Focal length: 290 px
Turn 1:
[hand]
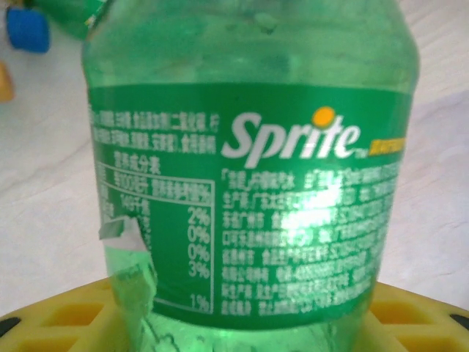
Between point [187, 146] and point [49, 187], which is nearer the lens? point [187, 146]
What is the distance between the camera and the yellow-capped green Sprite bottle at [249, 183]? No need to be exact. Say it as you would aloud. five centimetres
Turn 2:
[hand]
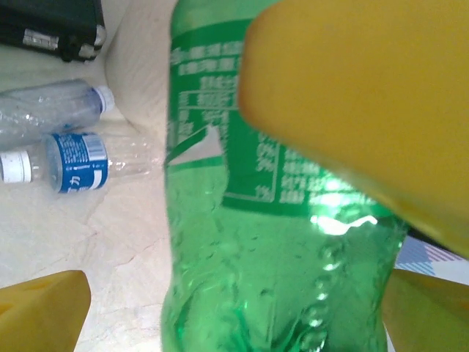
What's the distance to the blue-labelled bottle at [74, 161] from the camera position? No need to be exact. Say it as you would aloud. twenty-eight centimetres
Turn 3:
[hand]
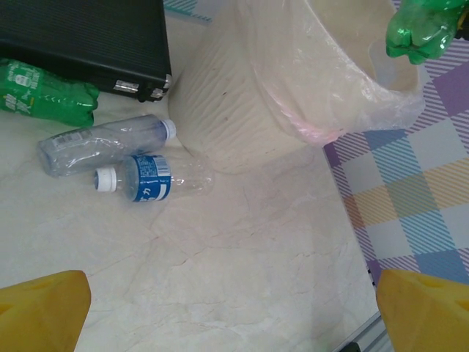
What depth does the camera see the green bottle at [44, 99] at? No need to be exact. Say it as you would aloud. thirty-four centimetres
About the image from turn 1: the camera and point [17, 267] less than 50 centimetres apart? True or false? true
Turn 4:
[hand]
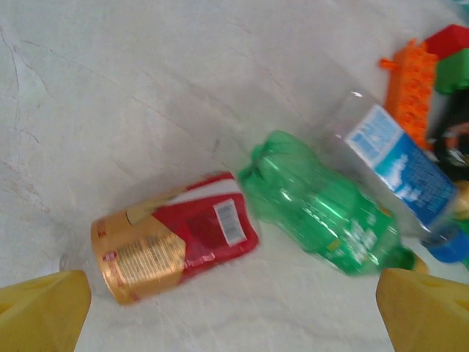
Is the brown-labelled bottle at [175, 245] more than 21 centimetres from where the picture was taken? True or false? false
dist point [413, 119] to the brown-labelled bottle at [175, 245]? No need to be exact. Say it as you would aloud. twenty-three centimetres
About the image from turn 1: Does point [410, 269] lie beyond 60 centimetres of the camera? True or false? false
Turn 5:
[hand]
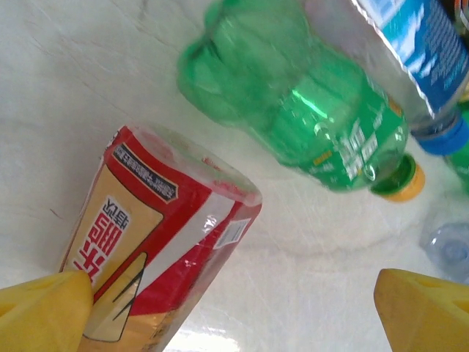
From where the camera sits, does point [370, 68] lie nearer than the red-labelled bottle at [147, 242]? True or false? false
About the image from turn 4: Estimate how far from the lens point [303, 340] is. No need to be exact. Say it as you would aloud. twenty-three centimetres
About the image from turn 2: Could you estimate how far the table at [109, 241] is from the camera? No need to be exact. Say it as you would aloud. thirty-four centimetres
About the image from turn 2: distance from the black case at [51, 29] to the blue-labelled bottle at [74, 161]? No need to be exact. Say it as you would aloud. fifteen centimetres
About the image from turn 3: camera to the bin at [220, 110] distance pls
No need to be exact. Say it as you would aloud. thirty-nine centimetres
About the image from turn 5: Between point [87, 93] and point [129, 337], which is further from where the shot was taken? point [87, 93]
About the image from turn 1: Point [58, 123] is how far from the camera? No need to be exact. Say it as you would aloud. twenty-five centimetres
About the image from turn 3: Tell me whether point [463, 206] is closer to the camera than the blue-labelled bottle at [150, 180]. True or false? false
